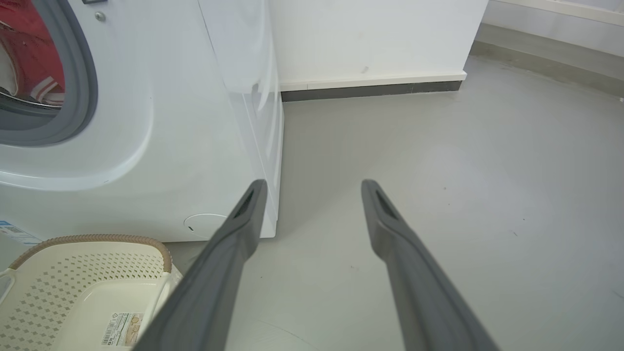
Distance of the surface at (205, 81) relative to the surface at (83, 271)? (in cm)
~50.6 cm
Point to the dark baseboard, then give the depth in cm. If it isn't there, say "not visible".
(370, 90), 90.6 cm
In terms of distance to the camera, which is greater: the surface at (149, 93) or the surface at (536, 19)?
The surface at (536, 19)
